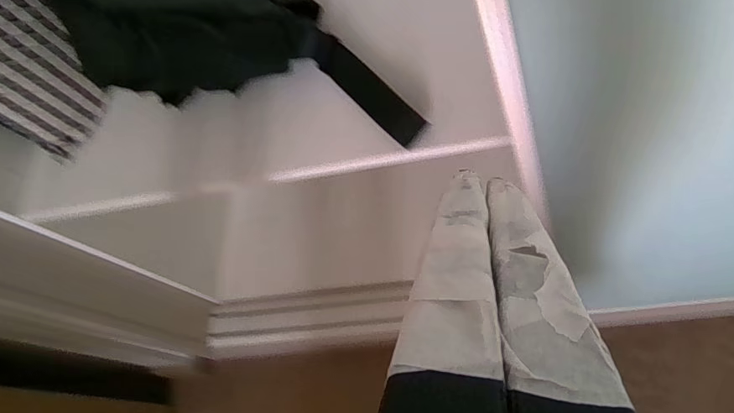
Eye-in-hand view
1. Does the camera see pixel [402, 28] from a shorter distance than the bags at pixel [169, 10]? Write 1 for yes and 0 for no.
0
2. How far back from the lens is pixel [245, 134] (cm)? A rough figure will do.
74 cm
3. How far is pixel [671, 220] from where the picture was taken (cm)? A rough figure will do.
59 cm
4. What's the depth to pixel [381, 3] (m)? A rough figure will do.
0.75 m
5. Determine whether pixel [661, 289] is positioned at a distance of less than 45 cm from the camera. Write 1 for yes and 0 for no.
0
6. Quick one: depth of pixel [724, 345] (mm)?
933 mm
